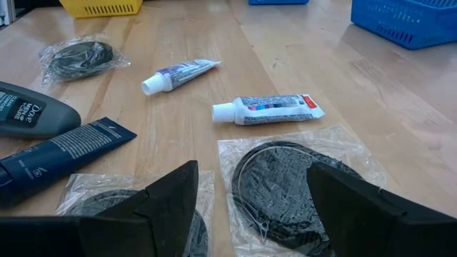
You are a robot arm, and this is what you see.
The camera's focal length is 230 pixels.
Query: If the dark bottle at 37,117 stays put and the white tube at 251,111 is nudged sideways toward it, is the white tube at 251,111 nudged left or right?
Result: Left
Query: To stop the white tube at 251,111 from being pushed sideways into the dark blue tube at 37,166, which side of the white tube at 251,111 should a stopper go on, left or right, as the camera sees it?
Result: Left
